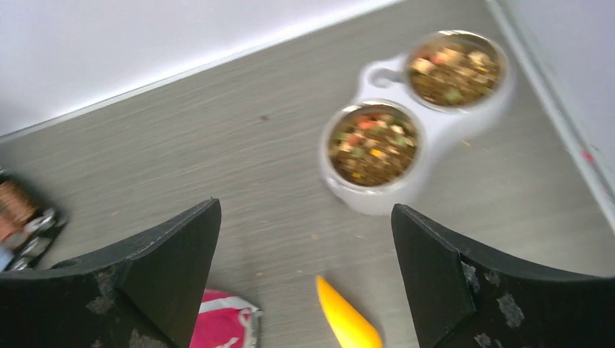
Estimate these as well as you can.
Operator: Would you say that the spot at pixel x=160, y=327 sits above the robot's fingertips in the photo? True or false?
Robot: false
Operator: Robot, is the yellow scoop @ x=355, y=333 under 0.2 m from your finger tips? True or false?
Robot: false
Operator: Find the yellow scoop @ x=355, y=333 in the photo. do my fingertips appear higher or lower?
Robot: higher
